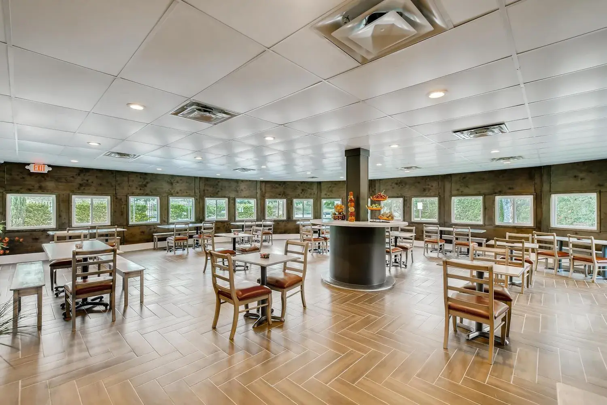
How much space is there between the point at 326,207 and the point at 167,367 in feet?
36.4

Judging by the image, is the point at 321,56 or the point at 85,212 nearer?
the point at 321,56

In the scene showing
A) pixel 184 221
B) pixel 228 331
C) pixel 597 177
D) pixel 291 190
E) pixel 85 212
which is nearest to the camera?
pixel 228 331

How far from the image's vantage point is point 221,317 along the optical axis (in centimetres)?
373

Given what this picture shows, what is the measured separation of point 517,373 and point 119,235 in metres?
10.3

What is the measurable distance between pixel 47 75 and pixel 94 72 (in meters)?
0.46

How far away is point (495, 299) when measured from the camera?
317cm

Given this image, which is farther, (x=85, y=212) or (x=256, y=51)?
(x=85, y=212)

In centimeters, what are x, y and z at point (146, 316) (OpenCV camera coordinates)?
(-215, 156, 373)

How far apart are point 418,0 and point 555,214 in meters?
9.29

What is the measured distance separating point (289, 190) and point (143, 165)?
645 centimetres

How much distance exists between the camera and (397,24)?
176 cm

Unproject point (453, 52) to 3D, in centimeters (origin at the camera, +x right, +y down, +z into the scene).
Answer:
(115, -115, 209)

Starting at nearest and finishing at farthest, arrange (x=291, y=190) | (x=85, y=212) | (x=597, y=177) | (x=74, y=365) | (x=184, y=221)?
(x=74, y=365), (x=597, y=177), (x=85, y=212), (x=184, y=221), (x=291, y=190)

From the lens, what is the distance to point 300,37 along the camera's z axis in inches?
75.0

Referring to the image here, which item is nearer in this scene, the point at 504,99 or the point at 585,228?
the point at 504,99

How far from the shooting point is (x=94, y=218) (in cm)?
864

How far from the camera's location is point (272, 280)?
3773mm

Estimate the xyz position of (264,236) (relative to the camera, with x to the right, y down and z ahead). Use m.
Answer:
(-1.62, 1.40, 11.28)

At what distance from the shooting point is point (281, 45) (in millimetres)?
2002

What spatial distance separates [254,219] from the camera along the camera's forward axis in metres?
12.4

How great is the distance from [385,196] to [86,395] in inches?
201

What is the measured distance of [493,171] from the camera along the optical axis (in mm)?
8992
